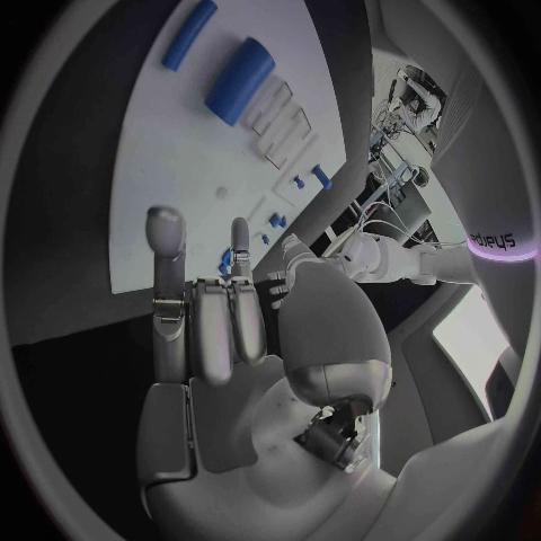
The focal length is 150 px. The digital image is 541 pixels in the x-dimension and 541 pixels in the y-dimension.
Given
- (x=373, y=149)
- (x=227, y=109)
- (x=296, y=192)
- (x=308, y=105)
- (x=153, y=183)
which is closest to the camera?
(x=227, y=109)

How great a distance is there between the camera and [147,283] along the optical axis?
0.223m

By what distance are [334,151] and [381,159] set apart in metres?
1.499

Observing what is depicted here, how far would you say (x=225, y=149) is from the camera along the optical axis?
0.152m

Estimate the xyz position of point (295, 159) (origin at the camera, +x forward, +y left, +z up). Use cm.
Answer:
(22.6, -4.8, 14.8)

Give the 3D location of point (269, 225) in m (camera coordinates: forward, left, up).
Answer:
(0.344, -0.007, 0.081)

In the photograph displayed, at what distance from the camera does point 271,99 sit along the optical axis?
12.1 cm

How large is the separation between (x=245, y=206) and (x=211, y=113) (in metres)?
0.142

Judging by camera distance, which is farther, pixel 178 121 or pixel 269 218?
pixel 269 218

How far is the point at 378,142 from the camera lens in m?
0.984

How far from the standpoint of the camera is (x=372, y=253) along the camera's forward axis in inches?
13.65

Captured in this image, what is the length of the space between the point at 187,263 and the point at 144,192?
0.155 m

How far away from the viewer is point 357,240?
34.4 cm

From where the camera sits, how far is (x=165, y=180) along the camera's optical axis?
4.98 inches

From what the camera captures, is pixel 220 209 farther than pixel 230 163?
Yes

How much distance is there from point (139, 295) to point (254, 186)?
271 mm

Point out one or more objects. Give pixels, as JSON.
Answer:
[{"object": "thick cylinder", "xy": [238, 82]}]

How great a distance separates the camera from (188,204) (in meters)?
0.171
